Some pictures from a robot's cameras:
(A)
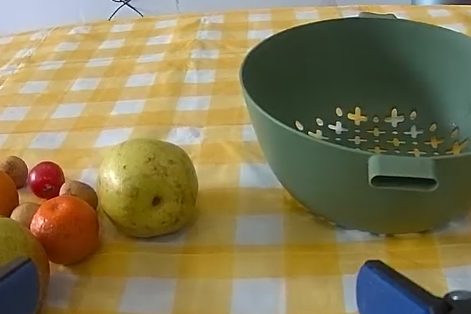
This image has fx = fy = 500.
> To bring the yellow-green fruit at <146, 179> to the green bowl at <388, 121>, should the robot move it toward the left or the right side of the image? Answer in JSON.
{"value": "right"}
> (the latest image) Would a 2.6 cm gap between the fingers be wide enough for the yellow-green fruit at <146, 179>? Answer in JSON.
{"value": false}
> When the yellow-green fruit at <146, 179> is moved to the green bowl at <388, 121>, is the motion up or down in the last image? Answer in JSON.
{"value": "up"}
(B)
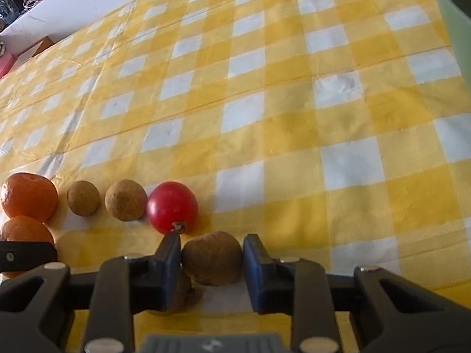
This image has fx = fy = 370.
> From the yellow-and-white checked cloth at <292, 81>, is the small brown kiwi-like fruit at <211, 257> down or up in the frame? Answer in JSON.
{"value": "down"}
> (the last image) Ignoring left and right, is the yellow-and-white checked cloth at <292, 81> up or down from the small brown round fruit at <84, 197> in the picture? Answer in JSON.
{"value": "up"}
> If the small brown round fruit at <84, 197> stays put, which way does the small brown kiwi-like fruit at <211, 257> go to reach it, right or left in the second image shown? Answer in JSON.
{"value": "left"}
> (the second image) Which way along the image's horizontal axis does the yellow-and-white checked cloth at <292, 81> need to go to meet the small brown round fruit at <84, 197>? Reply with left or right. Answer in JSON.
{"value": "left"}
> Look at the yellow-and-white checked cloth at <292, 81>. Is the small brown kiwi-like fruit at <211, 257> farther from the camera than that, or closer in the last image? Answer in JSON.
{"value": "closer"}
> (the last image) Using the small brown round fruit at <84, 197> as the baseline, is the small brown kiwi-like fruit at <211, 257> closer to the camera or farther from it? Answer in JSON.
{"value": "closer"}
